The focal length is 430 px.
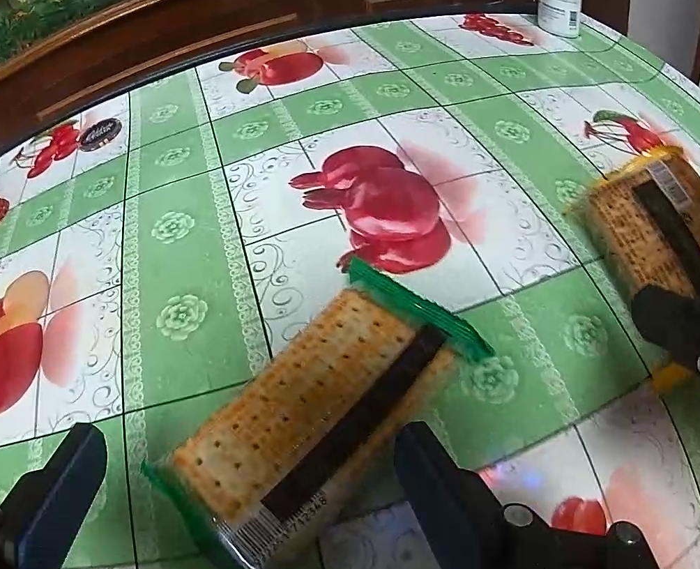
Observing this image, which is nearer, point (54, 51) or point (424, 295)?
point (424, 295)

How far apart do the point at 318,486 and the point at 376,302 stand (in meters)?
0.063

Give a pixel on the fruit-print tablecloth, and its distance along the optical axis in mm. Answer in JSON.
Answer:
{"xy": [173, 243], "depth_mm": 193}

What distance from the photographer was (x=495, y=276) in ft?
0.562

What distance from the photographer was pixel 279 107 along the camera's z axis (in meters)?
0.263

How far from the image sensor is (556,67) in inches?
11.52

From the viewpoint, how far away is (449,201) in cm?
19.8

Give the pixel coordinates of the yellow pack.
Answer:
(667, 230)

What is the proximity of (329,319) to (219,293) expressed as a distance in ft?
0.193

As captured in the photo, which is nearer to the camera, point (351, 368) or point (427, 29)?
point (351, 368)

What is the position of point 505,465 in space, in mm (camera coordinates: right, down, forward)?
(53, 56, 125)

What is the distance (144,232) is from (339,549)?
0.567 feet

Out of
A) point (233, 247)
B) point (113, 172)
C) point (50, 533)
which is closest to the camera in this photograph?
point (50, 533)

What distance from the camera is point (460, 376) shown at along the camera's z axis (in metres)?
0.145

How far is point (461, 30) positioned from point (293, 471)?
1.261ft

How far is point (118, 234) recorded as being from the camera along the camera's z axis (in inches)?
7.90

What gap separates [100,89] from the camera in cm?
80.3

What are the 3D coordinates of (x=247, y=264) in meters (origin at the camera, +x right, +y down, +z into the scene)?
(-0.044, -0.009, 0.183)

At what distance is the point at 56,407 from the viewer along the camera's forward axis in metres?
0.142
